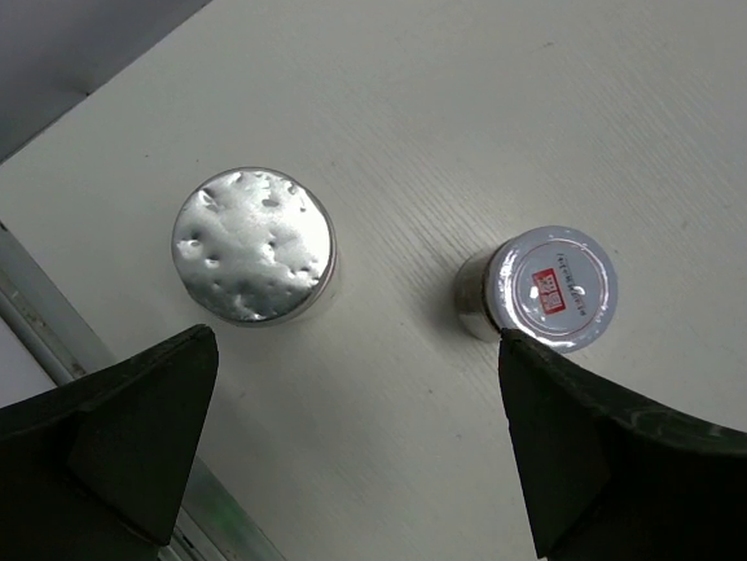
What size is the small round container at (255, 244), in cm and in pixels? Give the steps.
Real size ≈ 5.8 cm
Edge pixels: (172, 247), (335, 247)
Size in the image = 335 - 172 = 163 px
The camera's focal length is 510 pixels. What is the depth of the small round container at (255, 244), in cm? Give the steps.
Depth = focal length · real size / size in the image = 510 · 5.8 / 163 = 18.1 cm
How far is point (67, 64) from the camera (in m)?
0.340
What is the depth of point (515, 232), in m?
0.337
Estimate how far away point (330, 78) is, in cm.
33.7
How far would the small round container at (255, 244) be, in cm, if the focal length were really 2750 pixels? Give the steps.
Depth = focal length · real size / size in the image = 2750 · 5.8 / 163 = 97.9 cm
